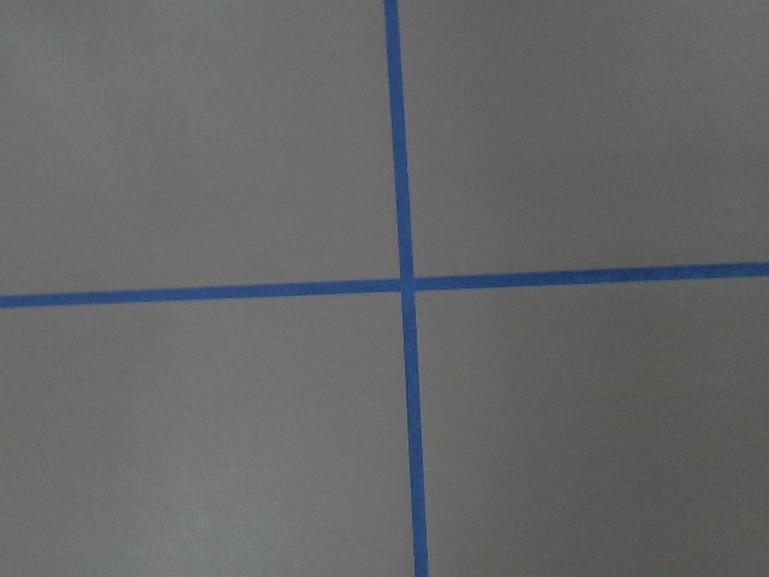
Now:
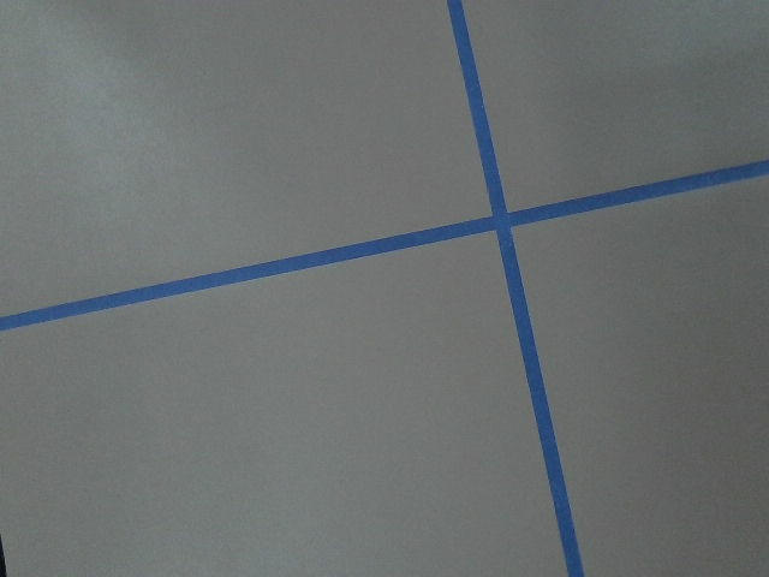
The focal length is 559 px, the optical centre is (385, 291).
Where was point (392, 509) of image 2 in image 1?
[272, 524]
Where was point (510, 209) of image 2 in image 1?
[416, 275]
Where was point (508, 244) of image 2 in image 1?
[410, 305]
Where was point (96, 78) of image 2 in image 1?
[56, 87]
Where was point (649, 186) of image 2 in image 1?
[549, 274]
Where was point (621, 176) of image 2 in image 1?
[525, 259]
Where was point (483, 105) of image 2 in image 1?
[408, 170]
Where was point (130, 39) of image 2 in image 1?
[90, 53]
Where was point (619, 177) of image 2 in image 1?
[523, 260]
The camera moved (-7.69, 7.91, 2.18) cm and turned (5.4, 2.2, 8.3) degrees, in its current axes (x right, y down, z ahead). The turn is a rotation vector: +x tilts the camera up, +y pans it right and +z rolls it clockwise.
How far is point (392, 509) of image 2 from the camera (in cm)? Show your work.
Same point in image 1: (272, 524)
Lens distortion: small
Corrected for the turn = (272, 524) rotated by (-5.4, -2.2, -8.3) degrees = (284, 607)
Disparity in x = 284 - 392 = -108 px
Pixels from centre = 284 - 385 = -101 px
Depth = (focal length × move right - pixels from centre × move ahead) / disparity = (559 × (-7.69) - (-101) × 2.18) / (-108) = (-4298.71 - (-220.18)) / (-108) = -4078.53 / (-108) = 37.8 cm
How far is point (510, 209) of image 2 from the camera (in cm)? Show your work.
Same point in image 1: (416, 275)
Lens distortion: small
Corrected for the turn = (416, 275) rotated by (-5.4, -2.2, -8.3) degrees = (396, 325)
Disparity in y = 325 - 209 = 116 px
Pixels from centre = 325 - 291 = 34 px
Depth = (focal length × move down - pixels from centre × move ahead) / disparity = (559 × 7.91 - 34 × 2.18) / 116 = (4421.69 - 74.12) / 116 = 4347.57 / 116 = 37.5 cm
